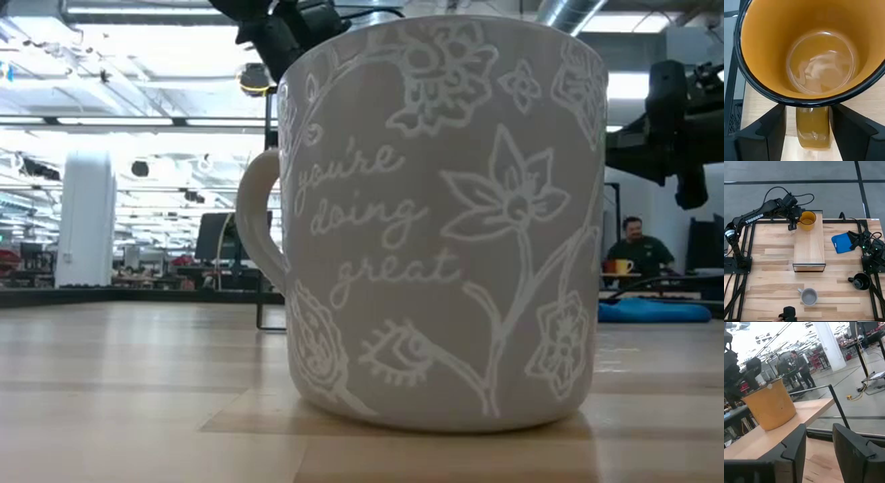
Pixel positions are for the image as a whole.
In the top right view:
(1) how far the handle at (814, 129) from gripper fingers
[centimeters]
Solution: 1.7 cm from the fingertips.
